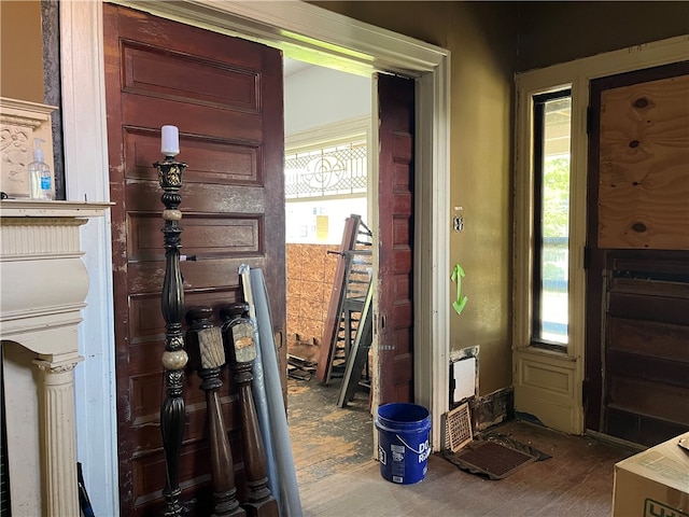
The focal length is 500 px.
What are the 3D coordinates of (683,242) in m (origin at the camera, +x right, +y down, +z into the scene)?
(1.77, -0.08, 2.60)

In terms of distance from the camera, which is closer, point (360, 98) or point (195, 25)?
point (195, 25)

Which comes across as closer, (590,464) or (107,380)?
(107,380)

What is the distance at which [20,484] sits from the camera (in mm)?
1462

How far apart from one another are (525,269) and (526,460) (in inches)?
46.4

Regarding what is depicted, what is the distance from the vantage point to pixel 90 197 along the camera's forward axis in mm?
1678

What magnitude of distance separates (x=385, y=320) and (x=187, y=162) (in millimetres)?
1378

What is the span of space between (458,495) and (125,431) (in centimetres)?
158

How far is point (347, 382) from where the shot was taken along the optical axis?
375cm

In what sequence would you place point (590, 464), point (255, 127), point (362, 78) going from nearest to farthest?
point (255, 127) < point (590, 464) < point (362, 78)

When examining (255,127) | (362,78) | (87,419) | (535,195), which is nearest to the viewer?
(87,419)

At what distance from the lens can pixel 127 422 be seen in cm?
184

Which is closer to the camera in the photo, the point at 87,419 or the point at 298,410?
the point at 87,419

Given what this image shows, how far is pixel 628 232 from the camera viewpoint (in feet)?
9.21

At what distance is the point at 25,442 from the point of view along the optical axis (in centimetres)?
146

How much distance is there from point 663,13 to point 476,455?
8.56 feet

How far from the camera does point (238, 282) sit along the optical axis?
84.1 inches

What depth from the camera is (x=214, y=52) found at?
6.69ft

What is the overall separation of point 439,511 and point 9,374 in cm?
185

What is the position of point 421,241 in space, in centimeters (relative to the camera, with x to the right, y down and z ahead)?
(44, -10, 284)

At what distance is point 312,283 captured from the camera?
190 inches

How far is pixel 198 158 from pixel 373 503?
1774 millimetres

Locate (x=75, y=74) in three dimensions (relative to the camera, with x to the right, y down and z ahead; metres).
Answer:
(-0.89, -0.60, 1.64)
